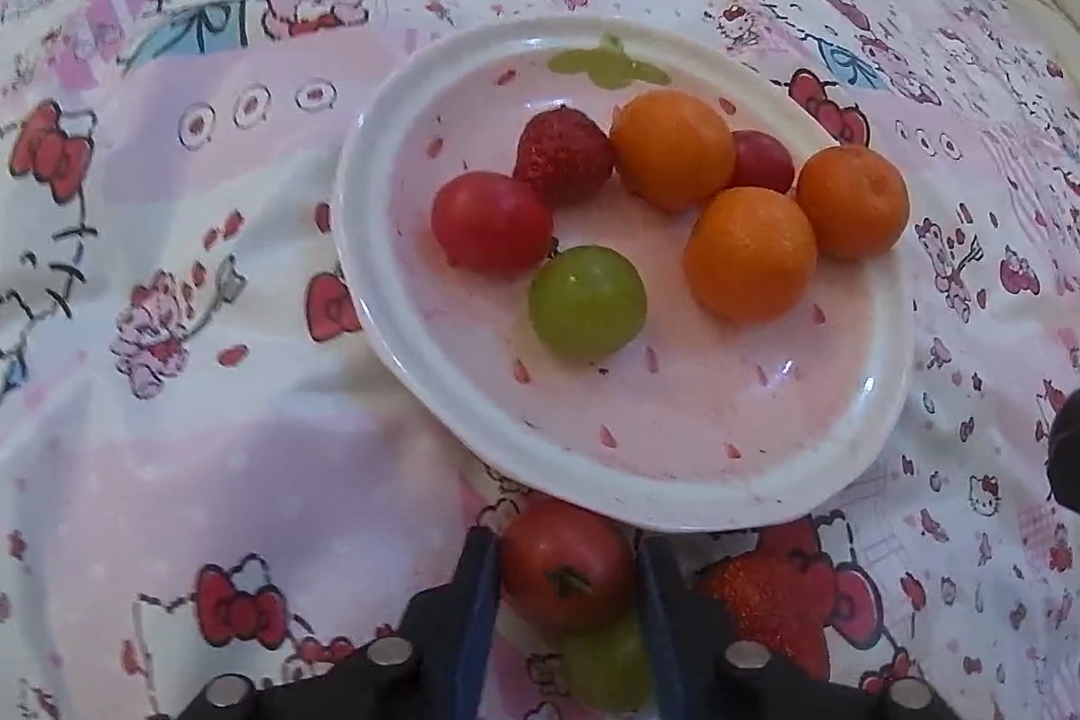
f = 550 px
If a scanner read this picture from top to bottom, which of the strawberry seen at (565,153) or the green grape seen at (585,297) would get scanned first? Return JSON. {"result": "the strawberry"}
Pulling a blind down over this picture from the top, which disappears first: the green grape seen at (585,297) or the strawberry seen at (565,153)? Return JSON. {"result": "the strawberry"}
